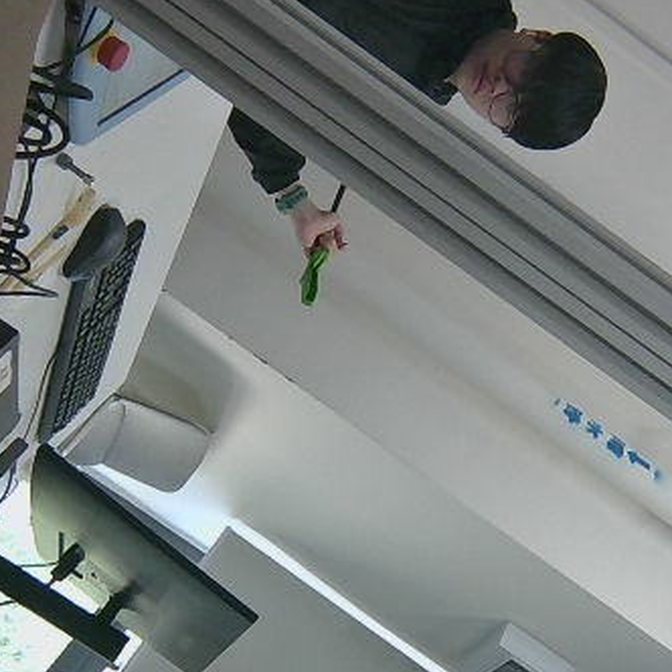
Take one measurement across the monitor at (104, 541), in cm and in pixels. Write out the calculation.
Actual size ≈ 32.2 cm
Edge pixels: (31, 476), (225, 649)
Size in the image = √((225 − 31)² + (649 − 476)²) = 260 px
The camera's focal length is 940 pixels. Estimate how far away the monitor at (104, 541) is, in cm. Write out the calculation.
Depth = focal length × actual size ÷ size in the image = 940 × 32.2 ÷ 260 = 116.4 cm
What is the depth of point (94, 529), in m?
1.134
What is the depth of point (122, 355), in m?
1.697
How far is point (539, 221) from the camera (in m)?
0.503
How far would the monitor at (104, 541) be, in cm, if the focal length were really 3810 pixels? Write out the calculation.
Depth = focal length × actual size ÷ size in the image = 3810 × 32.2 ÷ 260 = 471.9 cm
